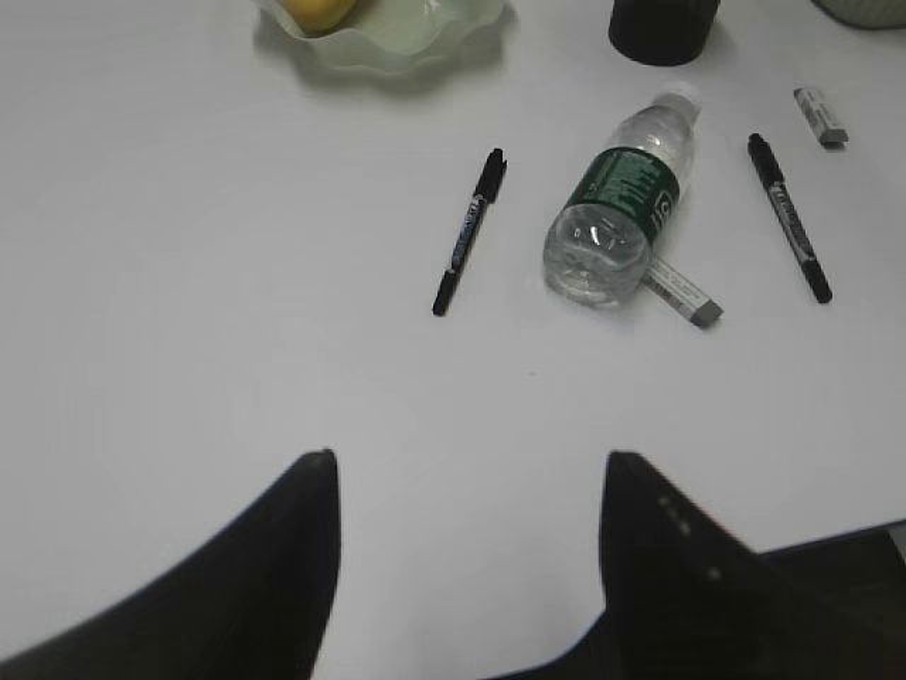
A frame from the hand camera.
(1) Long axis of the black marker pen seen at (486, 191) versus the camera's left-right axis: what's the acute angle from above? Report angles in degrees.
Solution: 72
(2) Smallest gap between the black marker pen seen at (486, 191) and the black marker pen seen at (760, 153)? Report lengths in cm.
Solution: 17
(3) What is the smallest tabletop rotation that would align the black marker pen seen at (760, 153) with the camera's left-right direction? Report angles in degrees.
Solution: 85
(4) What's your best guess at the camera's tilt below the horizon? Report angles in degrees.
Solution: 58
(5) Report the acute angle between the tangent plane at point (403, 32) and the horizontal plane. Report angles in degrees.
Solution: 1
